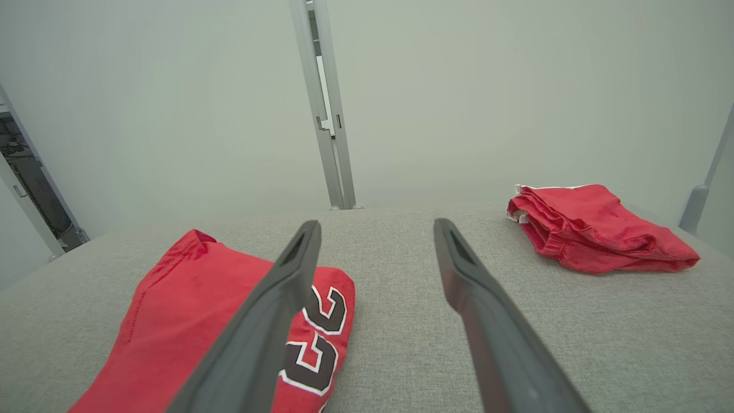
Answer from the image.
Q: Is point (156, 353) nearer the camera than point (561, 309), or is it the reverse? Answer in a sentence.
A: Point (156, 353) is in front.
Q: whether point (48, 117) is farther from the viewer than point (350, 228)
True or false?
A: true
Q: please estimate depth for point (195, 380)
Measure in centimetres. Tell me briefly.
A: Close to 5.3 cm.
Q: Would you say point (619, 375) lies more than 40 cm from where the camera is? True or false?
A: false
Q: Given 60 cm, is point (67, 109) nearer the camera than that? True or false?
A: false
